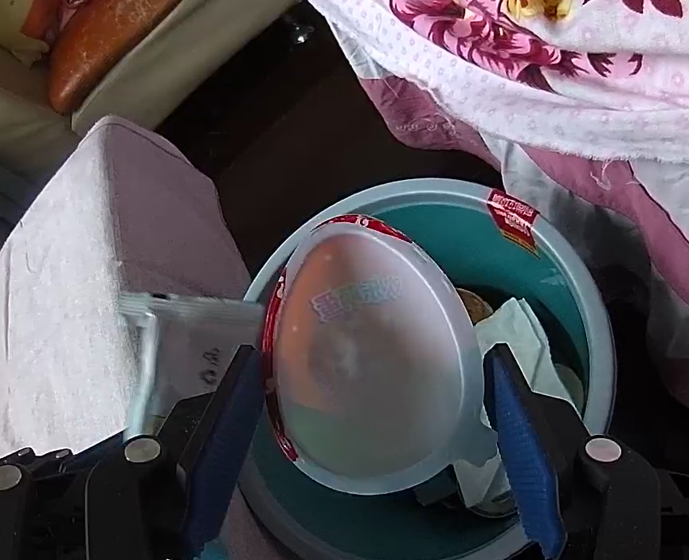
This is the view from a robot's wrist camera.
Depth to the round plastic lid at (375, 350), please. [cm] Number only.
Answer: 12.9
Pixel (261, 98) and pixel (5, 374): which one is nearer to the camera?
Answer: pixel (5, 374)
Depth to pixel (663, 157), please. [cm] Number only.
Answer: 15.2
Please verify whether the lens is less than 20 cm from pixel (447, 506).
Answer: No
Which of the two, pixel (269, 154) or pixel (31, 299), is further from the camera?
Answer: pixel (269, 154)
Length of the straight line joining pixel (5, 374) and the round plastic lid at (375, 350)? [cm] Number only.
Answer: 43.2
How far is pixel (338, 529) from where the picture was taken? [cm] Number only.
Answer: 27.4
